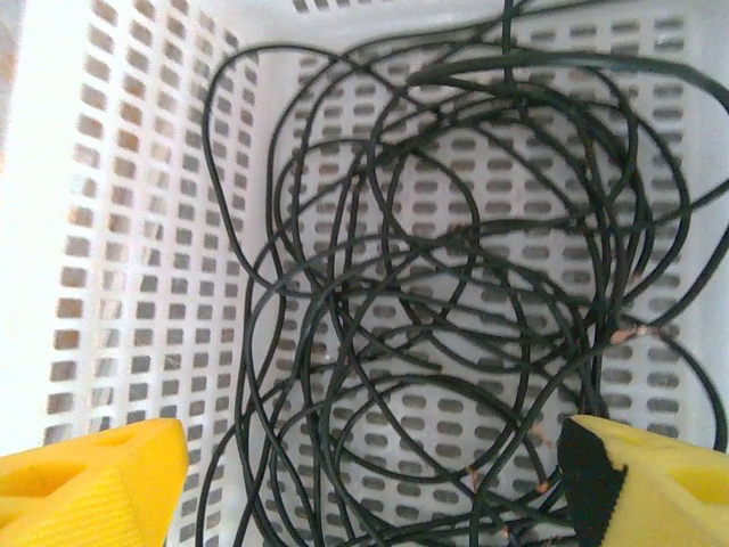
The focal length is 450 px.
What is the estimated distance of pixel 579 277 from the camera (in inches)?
6.89

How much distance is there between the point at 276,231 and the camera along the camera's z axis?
0.209m

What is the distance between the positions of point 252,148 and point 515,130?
0.393 feet

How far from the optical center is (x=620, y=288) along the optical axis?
163mm

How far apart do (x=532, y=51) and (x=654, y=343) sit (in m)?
0.127

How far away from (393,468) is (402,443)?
0.038 ft

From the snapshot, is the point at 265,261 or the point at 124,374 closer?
the point at 124,374

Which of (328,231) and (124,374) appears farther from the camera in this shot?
(328,231)

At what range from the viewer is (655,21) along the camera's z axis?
0.177 meters

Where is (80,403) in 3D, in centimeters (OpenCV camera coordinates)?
(-9.6, 4.5, 15.3)

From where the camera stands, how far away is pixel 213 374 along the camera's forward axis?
0.200m

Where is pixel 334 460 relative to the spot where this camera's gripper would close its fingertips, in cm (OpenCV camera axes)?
(-1.2, 4.6, 10.1)

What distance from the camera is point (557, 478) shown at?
0.169 meters

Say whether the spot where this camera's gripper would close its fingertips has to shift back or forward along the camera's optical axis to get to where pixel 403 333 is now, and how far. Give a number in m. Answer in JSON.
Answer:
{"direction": "forward", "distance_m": 0.098}

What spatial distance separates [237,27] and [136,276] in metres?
0.121

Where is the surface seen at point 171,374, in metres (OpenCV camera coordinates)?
(-0.077, 0.041, 0.184)

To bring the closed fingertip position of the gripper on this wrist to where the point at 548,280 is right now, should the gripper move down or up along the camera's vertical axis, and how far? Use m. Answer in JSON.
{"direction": "up", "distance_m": 0.032}

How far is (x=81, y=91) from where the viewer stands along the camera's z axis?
0.490ft

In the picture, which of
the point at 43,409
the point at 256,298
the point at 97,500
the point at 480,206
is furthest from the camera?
the point at 256,298

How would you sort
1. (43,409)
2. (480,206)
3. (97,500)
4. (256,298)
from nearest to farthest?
(97,500) → (43,409) → (480,206) → (256,298)

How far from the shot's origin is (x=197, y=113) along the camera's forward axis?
0.190m

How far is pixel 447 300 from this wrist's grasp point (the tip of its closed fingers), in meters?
0.105

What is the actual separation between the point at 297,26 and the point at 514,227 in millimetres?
141

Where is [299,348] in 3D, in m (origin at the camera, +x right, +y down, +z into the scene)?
(-0.027, 0.033, 0.200)

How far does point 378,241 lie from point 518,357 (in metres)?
0.076

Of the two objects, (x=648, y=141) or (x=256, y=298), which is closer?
(x=648, y=141)

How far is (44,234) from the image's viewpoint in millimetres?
143
